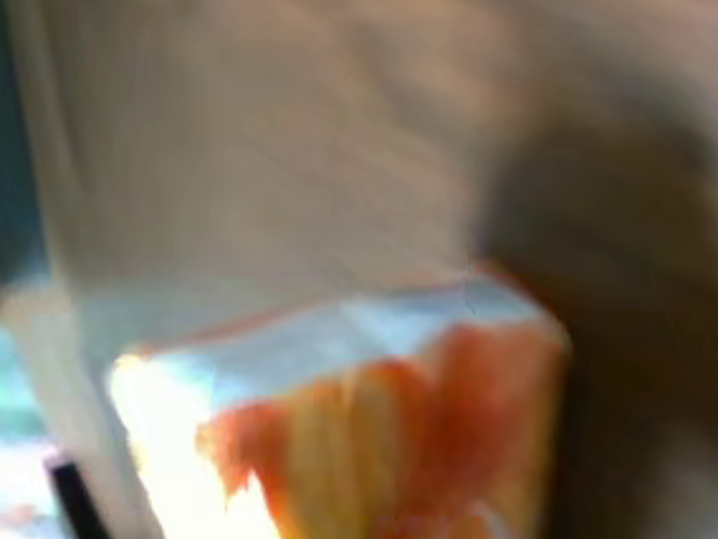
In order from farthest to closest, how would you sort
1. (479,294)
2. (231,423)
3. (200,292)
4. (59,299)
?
(59,299) → (200,292) → (479,294) → (231,423)

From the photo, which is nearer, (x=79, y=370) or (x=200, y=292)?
(x=200, y=292)

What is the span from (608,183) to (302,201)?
7.6cm

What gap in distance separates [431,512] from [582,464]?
0.077 feet

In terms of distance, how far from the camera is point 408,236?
12.8 cm

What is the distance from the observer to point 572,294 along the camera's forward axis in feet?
0.33

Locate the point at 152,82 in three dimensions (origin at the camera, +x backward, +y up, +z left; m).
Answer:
(-0.218, 0.050, 0.055)

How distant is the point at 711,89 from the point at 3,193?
1.392 ft

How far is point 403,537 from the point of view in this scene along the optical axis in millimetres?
91

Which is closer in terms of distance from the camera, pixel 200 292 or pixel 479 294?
pixel 479 294

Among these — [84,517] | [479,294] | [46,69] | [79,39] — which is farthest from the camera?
[84,517]

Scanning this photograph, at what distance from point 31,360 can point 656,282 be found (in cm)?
67.2

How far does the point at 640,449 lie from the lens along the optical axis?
0.10 metres

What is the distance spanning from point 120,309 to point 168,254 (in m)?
0.09

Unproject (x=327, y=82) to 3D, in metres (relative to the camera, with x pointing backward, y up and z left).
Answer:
(-0.138, 0.031, 0.006)

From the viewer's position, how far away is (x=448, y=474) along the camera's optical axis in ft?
0.31

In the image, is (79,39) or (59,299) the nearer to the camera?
(79,39)

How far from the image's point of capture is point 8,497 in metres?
1.00

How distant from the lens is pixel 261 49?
6.18 inches

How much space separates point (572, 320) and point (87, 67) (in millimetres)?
221

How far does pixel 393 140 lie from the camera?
12.5 cm

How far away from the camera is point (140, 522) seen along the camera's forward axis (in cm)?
42.1

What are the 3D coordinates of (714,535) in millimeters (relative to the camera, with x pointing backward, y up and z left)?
(-89, -29, -38)
